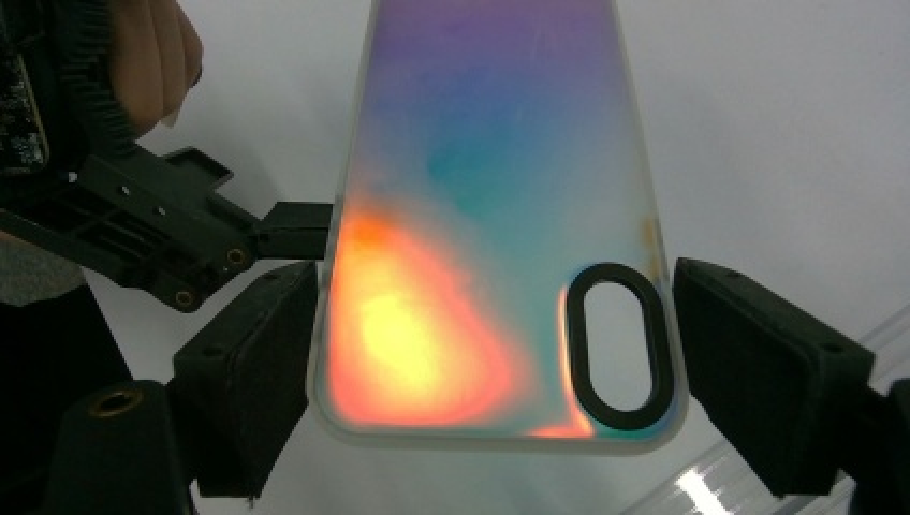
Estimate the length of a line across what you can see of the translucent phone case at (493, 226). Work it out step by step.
True size ~ 5.9 cm
Opposite edges: (333, 226), (657, 226)
Size in pixels = 657 - 333 = 324 px
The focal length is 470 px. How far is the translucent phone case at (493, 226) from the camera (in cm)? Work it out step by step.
Depth = focal length * true size / size in pixels = 470 * 5.9 / 324 = 8.6 cm
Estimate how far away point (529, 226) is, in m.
0.09
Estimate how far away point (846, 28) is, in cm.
26.4
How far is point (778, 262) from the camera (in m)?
0.24
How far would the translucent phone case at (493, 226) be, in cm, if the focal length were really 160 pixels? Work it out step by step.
Depth = focal length * true size / size in pixels = 160 * 5.9 / 324 = 2.9 cm
